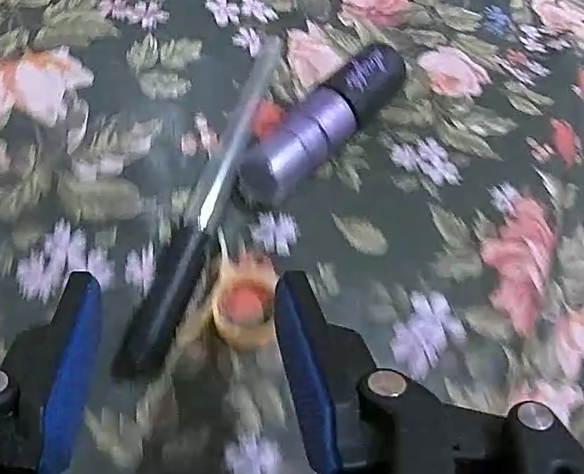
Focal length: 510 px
Looking at this photo, would you say the spot at pixel column 474, row 99 is nearer to the camera than the spot at pixel column 45, row 268? (Y/N)
Answer:
N
Looking at this photo, would you say the spot at pixel column 468, row 465 is nearer to the camera than the spot at pixel column 244, row 289? (Y/N)
Answer:
Y
Looking at this photo, would you say the spot at pixel column 358, row 295 is nearer to the camera than the spot at pixel column 524, row 104? (Y/N)
Answer:
Y
Please tell me the depth of the spot at pixel column 515, row 221 as seen from the camera. Use centimeters.
Answer:
about 19.1 cm
